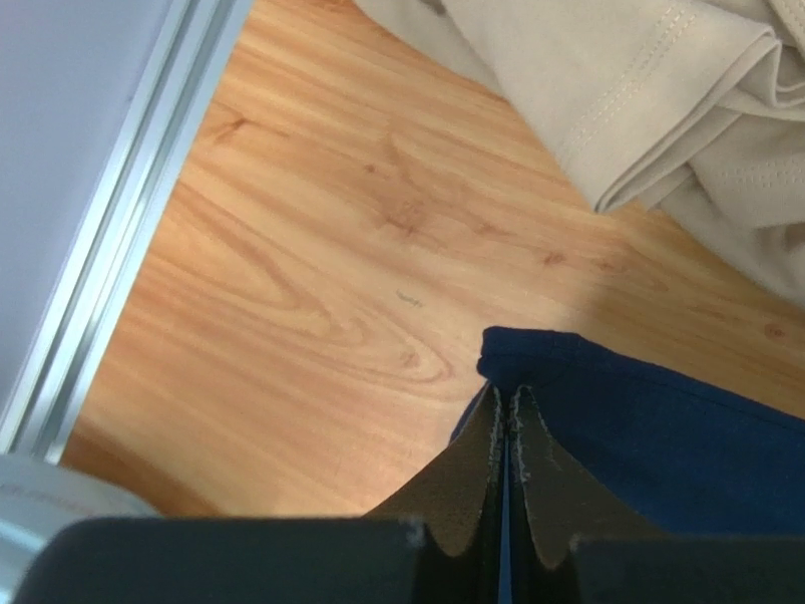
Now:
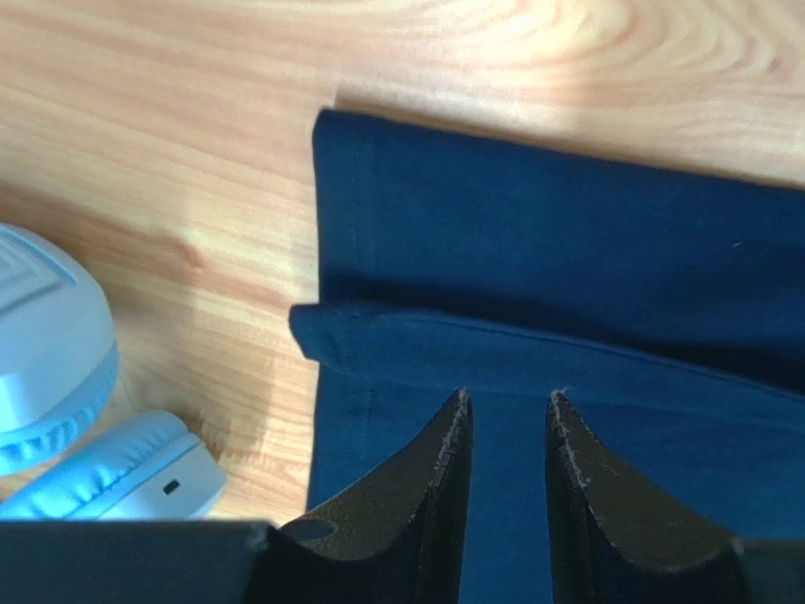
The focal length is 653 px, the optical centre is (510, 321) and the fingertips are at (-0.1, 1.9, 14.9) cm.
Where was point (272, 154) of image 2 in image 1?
[354, 487]
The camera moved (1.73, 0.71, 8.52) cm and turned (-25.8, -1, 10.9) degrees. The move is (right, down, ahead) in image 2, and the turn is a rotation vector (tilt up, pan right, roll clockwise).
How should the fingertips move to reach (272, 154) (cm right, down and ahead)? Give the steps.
In image 1: (354, 487)
Lens distortion: small
Without the rotation = (354, 487) rotated by (25.8, 1, -10.9) degrees = (375, 215)
Parallax in x = 375 - 272 = 103 px
Pixels from centre = 375 - 510 = -135 px
Depth = (focal length * move right - pixels from centre * move ahead) / parallax = (653 * 1.73 - (-135) * 8.52) / 103 = (1129.69 - (-1150.2)) / 103 = 2279.89 / 103 = 22.1 cm
Right of the camera = (x - centre x) * depth / focal length = (272 - 510) * 22.1 / 653 = -8.1 cm
Down from the camera = (y - centre y) * depth / focal length = (154 - 321) * 22.1 / 653 = -5.7 cm
Offset = (right, down, depth) - fingertips = (-8.1, -5.7, 22.1) - (-0.1, 1.9, 14.9) = (-8.0, -7.6, 7.2) cm
Would closing now pinch that exact spot? no
